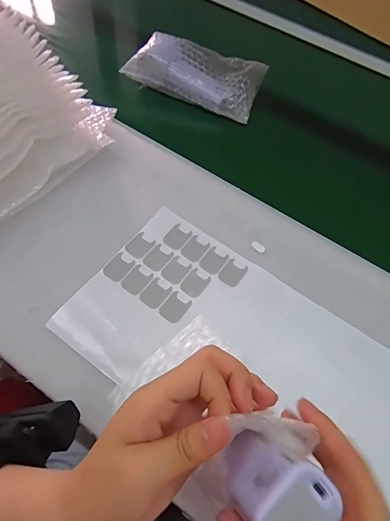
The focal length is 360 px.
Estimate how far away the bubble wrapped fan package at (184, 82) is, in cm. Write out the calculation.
Opposite edges: (137, 50), (256, 96)
Real size ≈ 19.9 cm
Apparent size = √((256 - 137)² + (96 - 50)²) = 128 px
Depth = focal length · real size / apparent size = 360 · 19.9 / 128 = 56.0 cm
